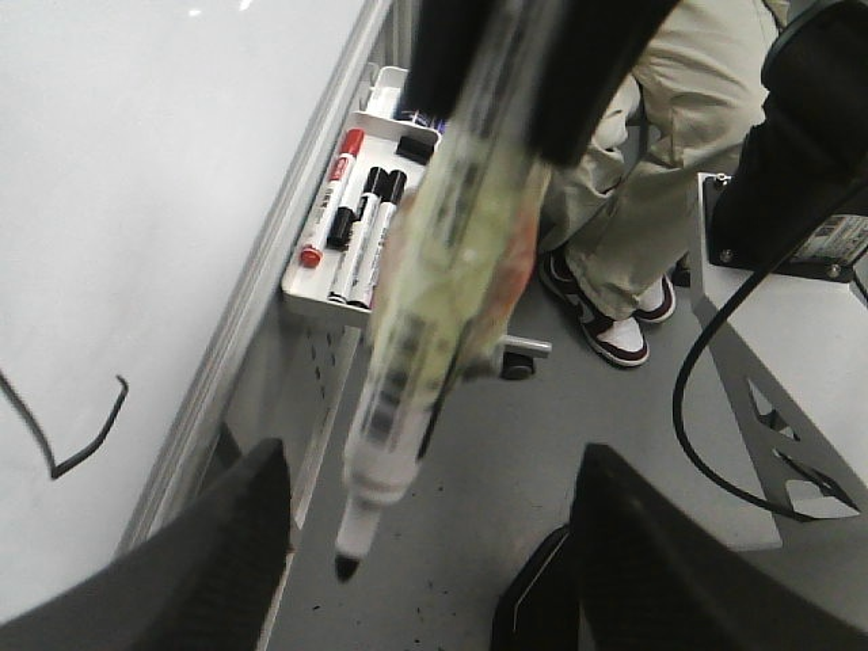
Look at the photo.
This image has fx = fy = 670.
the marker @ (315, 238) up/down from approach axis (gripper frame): 6.7 cm down
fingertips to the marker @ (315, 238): 42.6 cm
